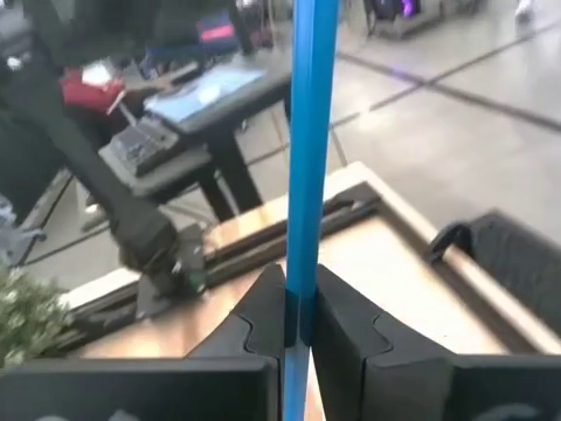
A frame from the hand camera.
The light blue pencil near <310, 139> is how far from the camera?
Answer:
0.08 m
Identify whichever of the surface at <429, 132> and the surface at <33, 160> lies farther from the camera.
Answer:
the surface at <33, 160>
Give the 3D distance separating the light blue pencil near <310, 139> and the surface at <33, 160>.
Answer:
4.26 m
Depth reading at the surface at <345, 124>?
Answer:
3.02 m
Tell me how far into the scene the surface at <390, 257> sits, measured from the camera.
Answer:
0.55 m
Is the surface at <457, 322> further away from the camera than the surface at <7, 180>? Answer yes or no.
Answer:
no
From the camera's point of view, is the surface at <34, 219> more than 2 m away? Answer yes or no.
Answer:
yes
